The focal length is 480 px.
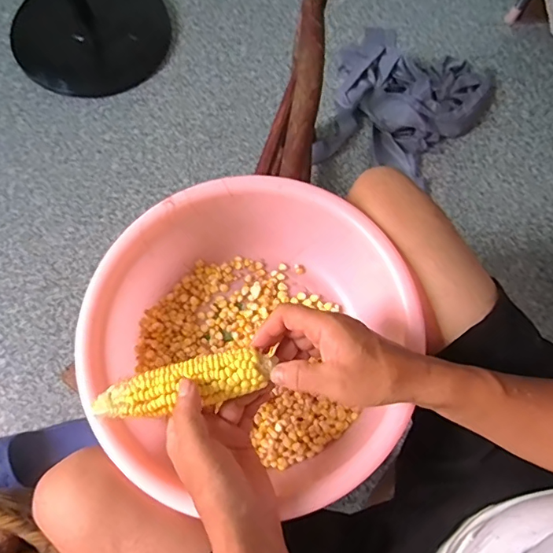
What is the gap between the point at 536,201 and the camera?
40.41 inches

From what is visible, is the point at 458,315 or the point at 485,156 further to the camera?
the point at 485,156

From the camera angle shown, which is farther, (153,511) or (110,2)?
(110,2)

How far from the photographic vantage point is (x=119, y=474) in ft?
1.362

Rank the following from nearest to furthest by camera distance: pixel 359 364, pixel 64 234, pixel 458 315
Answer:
pixel 359 364 → pixel 458 315 → pixel 64 234

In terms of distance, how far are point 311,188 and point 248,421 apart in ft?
0.777

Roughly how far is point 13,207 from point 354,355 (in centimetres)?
88.9

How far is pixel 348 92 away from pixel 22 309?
82.2 cm

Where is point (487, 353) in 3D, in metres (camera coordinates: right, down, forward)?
(0.202, 0.074, 0.459)

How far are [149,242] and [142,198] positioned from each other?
1.790 ft

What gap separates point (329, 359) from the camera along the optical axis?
0.386m

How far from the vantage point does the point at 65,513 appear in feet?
1.311

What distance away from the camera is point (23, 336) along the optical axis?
0.909 m

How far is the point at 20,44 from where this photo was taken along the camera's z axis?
3.571 ft

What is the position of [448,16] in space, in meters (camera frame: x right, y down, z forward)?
(0.422, -0.636, 1.169)

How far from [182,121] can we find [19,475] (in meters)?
0.754

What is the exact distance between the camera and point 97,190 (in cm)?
100.6

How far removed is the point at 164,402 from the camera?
38.7 cm

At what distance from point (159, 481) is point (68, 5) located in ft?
3.623

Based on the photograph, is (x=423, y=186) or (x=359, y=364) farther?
(x=423, y=186)

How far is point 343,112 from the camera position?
1.060 m

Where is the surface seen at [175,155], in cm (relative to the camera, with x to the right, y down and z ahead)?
(-22.0, -26.3, 103.7)

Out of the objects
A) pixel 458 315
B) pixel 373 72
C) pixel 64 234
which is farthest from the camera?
pixel 373 72
